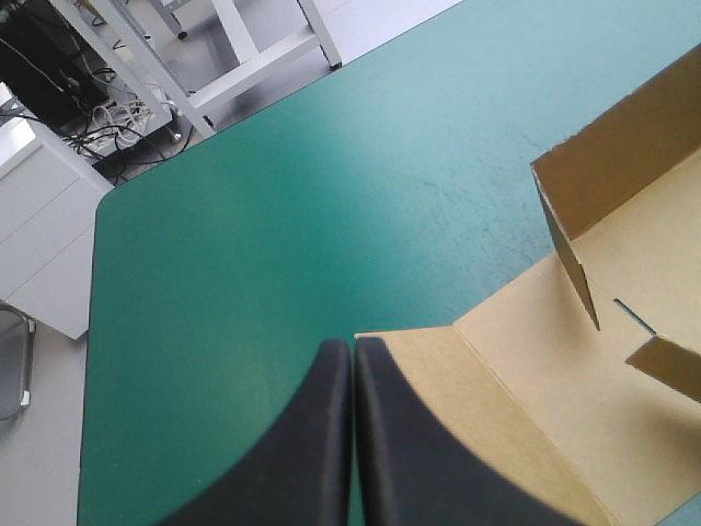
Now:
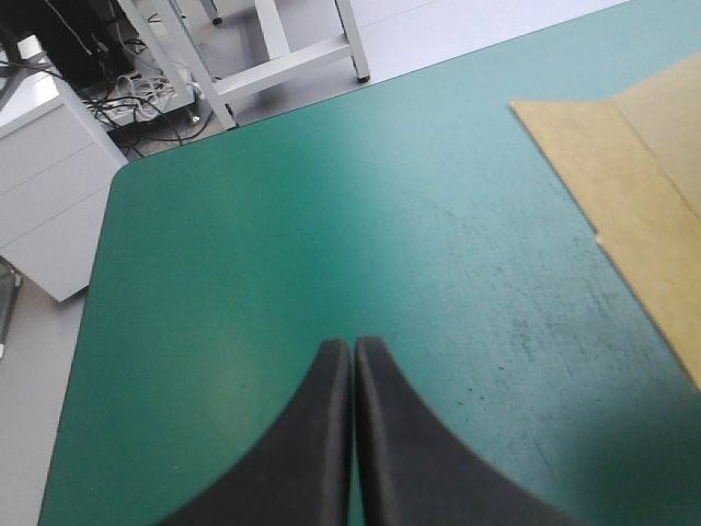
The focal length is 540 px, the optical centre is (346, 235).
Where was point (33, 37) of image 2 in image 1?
[2, 84]
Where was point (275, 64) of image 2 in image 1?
[246, 67]
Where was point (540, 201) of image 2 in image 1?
[517, 155]
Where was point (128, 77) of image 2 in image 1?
[104, 106]
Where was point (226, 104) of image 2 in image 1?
[204, 116]
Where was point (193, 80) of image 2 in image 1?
[167, 98]
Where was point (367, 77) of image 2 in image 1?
[339, 63]
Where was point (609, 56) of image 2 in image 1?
out of view
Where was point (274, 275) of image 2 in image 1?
[267, 275]
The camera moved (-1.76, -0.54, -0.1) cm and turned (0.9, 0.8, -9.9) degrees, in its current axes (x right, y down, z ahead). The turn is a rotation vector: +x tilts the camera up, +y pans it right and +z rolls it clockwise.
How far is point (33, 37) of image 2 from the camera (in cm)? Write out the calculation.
Same point in image 1: (2, 84)
Lens distortion: small
With the camera's turn undone = (2, 84) rotated by (-0.9, -0.8, 9.9) degrees = (24, 34)
Parallax in x = 24 - 33 = -9 px, too small to triangulate
Depth: about 119.1 cm
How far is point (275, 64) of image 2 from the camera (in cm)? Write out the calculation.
Same point in image 1: (246, 67)
Lens distortion: small
With the camera's turn undone = (246, 67) rotated by (-0.9, -0.8, 9.9) degrees = (268, 61)
Parallax in x = 268 - 275 = -7 px, too small to triangulate
Depth: about 132.9 cm
